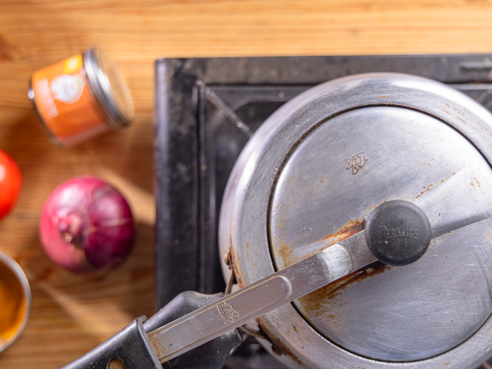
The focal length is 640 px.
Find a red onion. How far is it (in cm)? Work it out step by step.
Position in the image: (87, 226)
Edges: (62, 184), (111, 268)
Apparent size = sqrt((111 - 62)^2 + (268 - 184)^2) = 97 px
Physical size: about 7.8 cm
Depth = focal length * physical size / apparent size = 640 * 7.8 / 97 = 51.5 cm
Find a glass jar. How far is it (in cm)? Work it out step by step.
Position in the image: (81, 98)
Edges: (32, 103), (129, 93)
Apparent size = sqrt((129 - 32)^2 + (103 - 93)^2) = 98 px
Physical size: about 7.9 cm
Depth = focal length * physical size / apparent size = 640 * 7.9 / 98 = 51.6 cm
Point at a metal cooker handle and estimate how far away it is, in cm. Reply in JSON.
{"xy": [190, 331], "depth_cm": 34.7}
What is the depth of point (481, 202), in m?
0.368
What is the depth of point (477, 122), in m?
0.381
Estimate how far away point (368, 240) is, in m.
0.332
